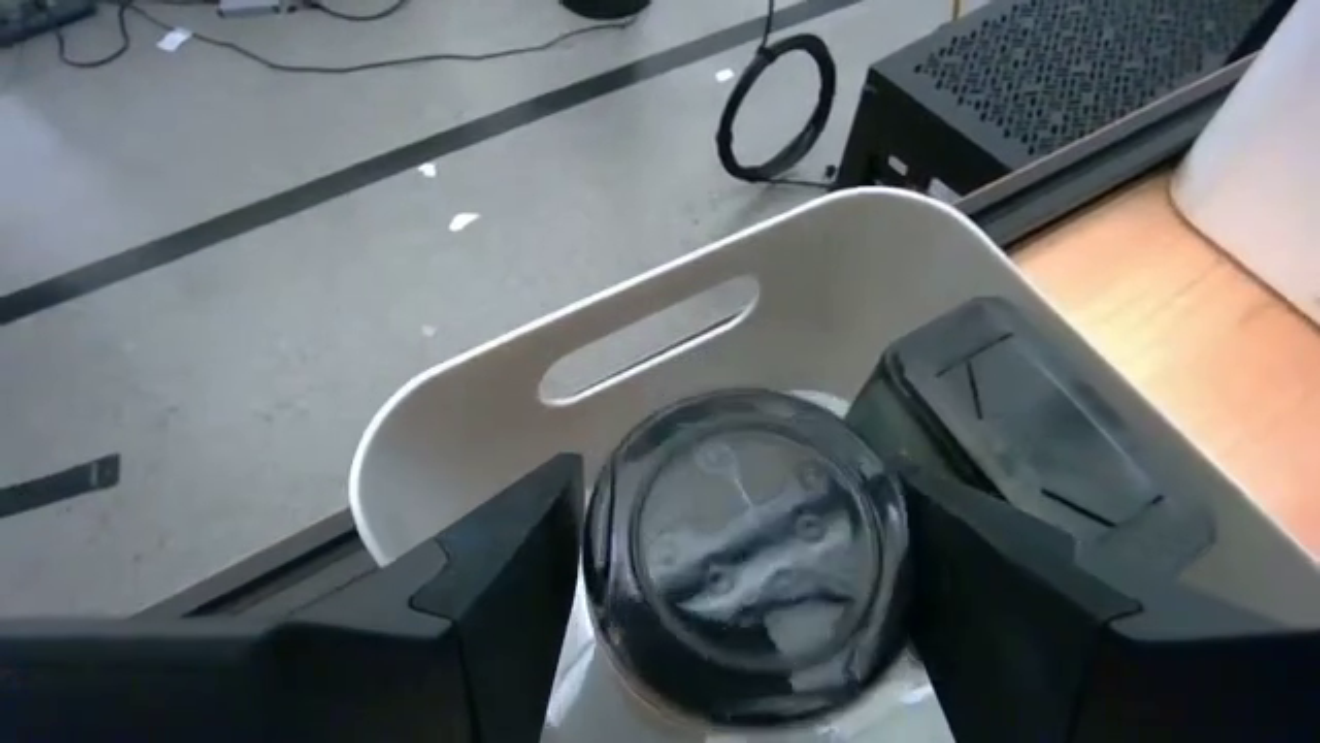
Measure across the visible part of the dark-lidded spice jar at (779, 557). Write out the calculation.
Actual size ≈ 3.9 cm
Opposite edges: (584, 557), (908, 557)
Apparent size = 908 − 584 = 324 px
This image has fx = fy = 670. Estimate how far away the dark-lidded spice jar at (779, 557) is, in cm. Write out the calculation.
Depth = focal length × actual size / apparent size = 670 × 3.9 / 324 = 8.1 cm
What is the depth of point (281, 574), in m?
0.167
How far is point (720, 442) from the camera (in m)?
0.083
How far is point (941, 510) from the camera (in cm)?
8.3
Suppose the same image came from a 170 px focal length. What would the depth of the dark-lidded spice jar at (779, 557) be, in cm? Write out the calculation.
Depth = focal length × actual size / apparent size = 170 × 3.9 / 324 = 2.0 cm
